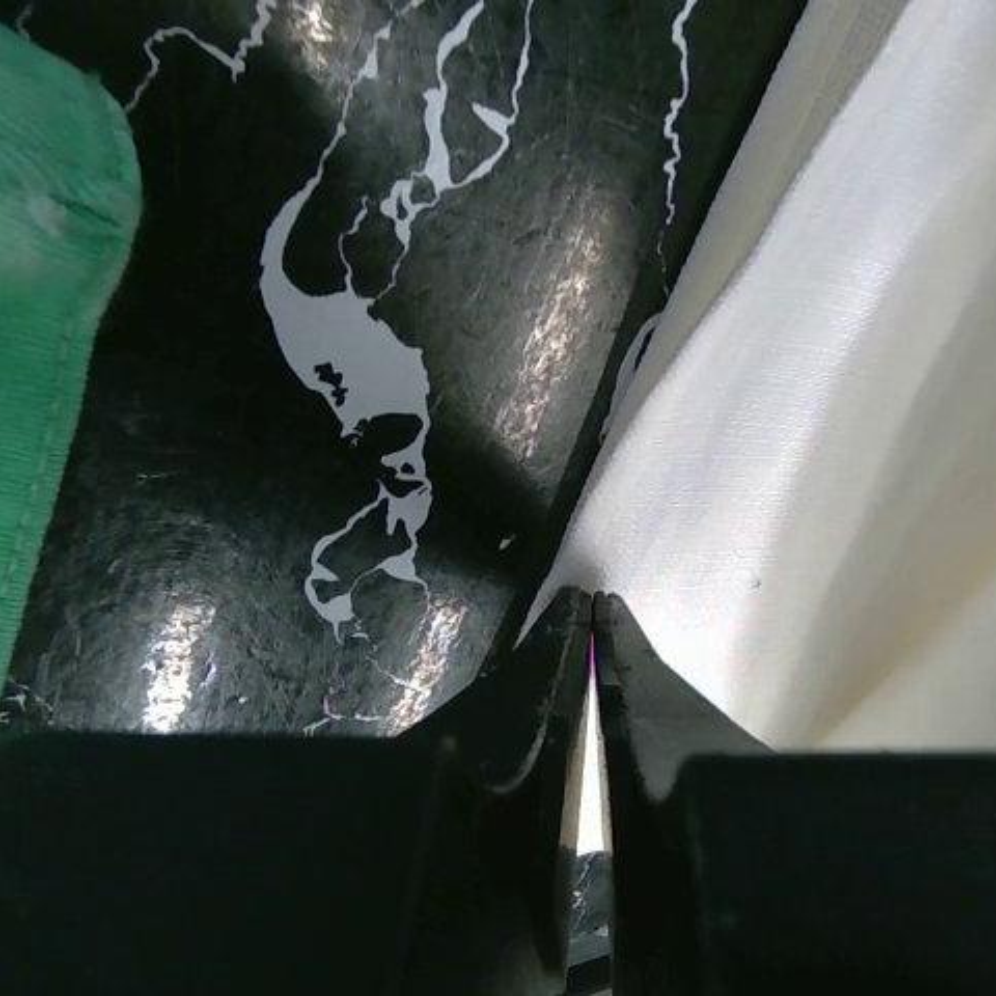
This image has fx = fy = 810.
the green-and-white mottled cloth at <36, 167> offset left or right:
left: 0.044 m
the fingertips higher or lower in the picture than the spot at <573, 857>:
higher
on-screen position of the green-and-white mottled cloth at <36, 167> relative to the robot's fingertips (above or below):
above
